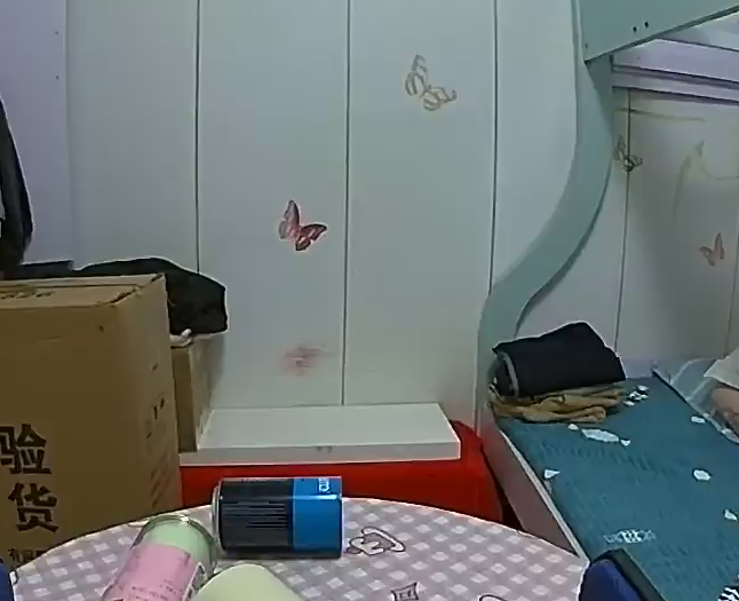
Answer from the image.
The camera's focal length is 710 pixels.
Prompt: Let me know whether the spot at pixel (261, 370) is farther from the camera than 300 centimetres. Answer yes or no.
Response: No.

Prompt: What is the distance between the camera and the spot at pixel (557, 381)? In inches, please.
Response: Around 66.4 inches.

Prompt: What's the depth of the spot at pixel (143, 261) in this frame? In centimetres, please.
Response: Estimated at 177.3 centimetres.

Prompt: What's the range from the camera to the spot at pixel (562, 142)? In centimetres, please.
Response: Around 186.5 centimetres.

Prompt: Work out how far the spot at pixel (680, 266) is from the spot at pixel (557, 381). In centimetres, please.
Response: Roughly 60.1 centimetres in a straight line.

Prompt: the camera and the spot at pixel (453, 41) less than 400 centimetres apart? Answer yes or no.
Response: Yes.

